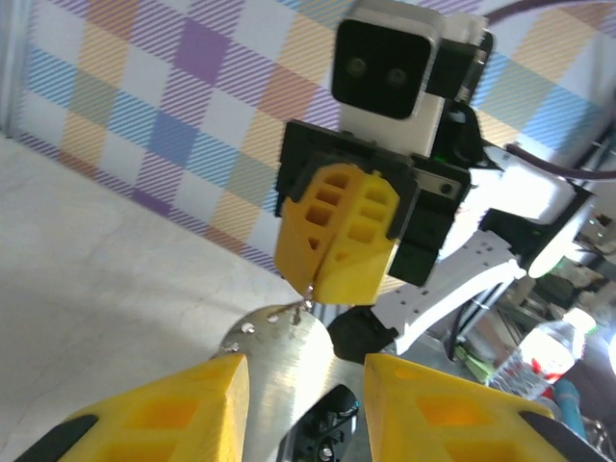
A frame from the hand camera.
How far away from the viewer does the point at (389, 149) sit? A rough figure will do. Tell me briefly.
20 centimetres from the camera.
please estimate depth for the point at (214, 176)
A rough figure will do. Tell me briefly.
I'd say 77 centimetres.
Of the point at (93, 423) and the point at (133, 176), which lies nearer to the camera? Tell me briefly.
That's the point at (93, 423).
